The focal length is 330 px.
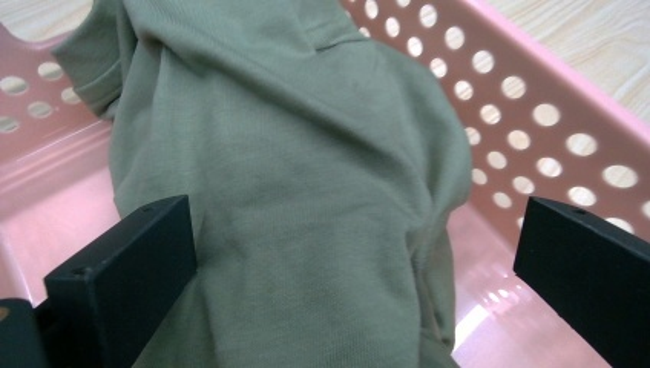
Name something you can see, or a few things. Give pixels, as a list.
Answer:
- green cloth (307, 190)

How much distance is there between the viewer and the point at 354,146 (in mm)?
97

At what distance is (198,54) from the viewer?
0.105 m

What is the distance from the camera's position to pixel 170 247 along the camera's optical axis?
7.7 centimetres

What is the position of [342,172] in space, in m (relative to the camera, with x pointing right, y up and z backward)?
(0.005, 0.003, -0.096)

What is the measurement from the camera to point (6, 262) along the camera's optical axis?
0.475 ft

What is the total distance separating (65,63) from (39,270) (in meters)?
0.091

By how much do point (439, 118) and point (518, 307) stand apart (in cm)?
9.8

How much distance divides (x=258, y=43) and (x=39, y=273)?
13.9cm

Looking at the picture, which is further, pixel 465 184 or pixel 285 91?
pixel 465 184

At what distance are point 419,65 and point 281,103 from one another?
0.252 feet

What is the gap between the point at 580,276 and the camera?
2.87 inches

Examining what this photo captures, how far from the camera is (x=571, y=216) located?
0.247 ft

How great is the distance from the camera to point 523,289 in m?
0.157

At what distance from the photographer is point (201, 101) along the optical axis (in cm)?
10.7

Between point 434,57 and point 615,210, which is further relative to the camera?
point 434,57

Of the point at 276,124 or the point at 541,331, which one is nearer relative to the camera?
the point at 276,124

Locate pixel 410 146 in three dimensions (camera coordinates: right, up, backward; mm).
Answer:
(32, 14, -126)
